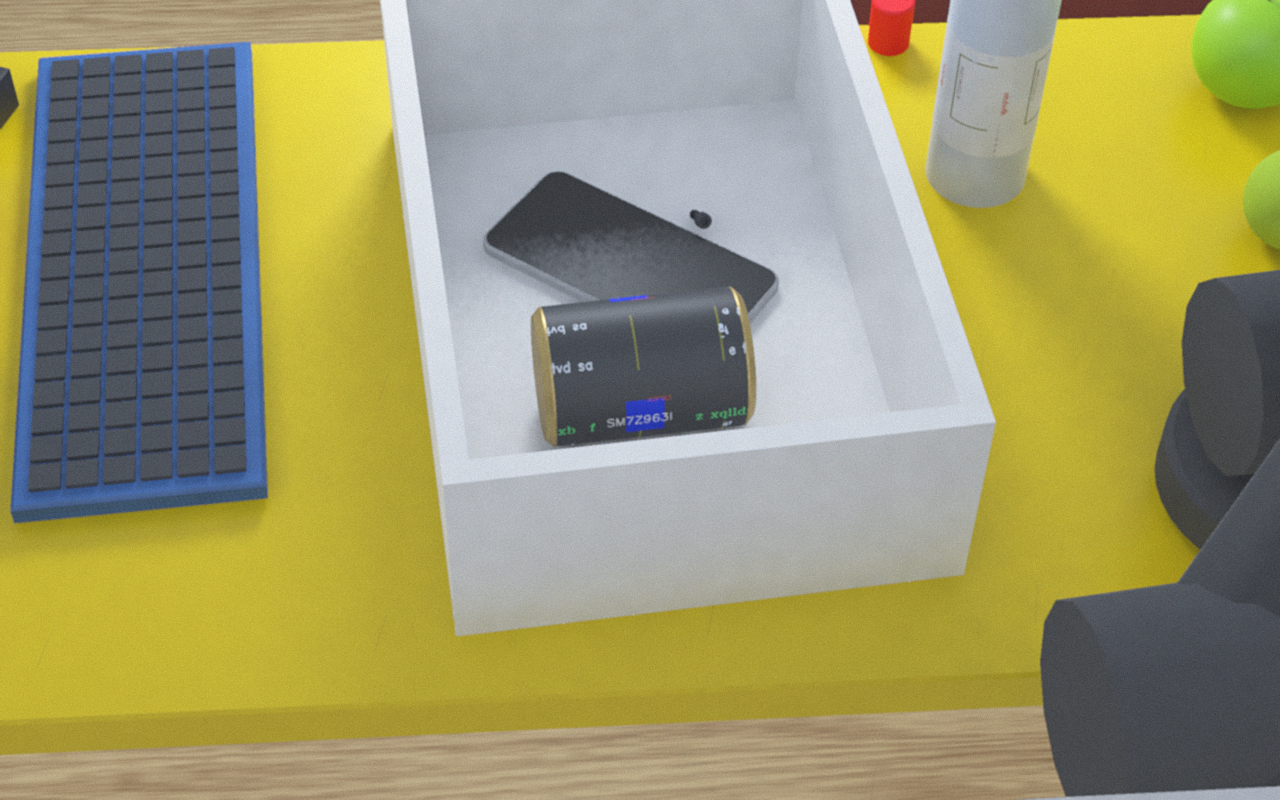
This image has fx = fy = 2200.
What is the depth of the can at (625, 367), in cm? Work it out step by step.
True size: about 11.3 cm
Edge pixels: (534, 378), (753, 353)
Apparent size = sqrt((753 - 534)^2 + (378 - 353)^2) = 220 px
Depth = focal length * true size / apparent size = 2200 * 11.3 / 220 = 113.0 cm
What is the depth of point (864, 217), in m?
1.198
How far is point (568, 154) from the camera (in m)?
1.320
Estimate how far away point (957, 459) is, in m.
1.048
